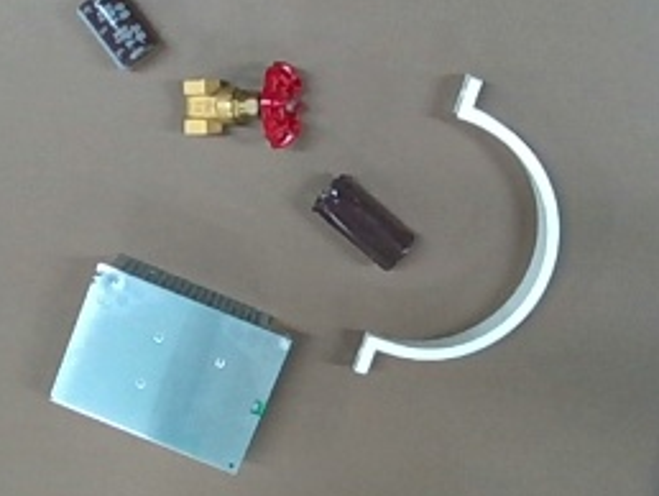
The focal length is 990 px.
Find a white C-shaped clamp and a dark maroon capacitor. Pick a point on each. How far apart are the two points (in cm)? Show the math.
White C-shaped clamp: at (461, 343), depth ~ 62.1 cm
Dark maroon capacitor: at (353, 210), depth ~ 61.4 cm
Difference in the image plane ~ 10.8 cm
Depth difference = 62.1 - 61.4 = 0.7 cm
Distance = sqrt(difference in the image plane**2 + depth difference**2) = sqrt(10.8**2 + 0.7**2) = 10.8 cm
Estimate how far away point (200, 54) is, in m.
0.630
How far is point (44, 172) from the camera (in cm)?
65.1
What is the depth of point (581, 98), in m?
0.614
